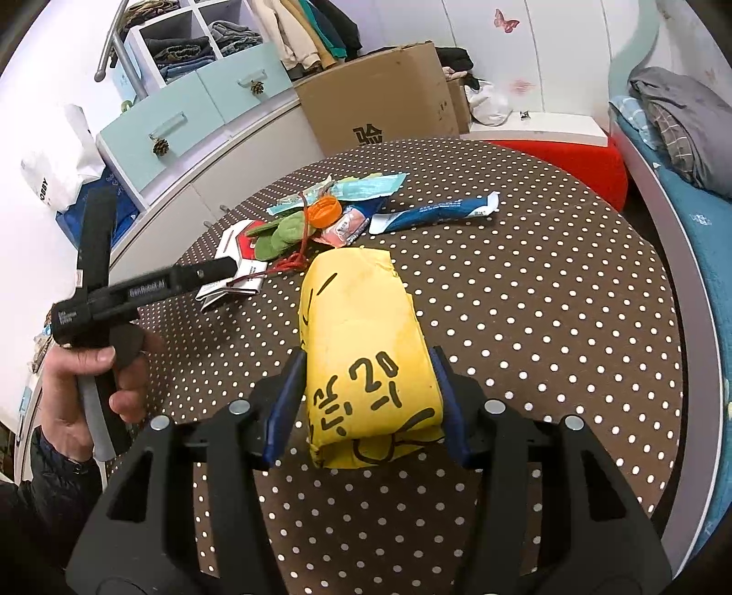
> Give the pixel coordinates of a blue wrapper.
x=435, y=212
> Locate a yellow paper bag and estimate the distance from the camera (inches).
x=366, y=338, 3.9 inches
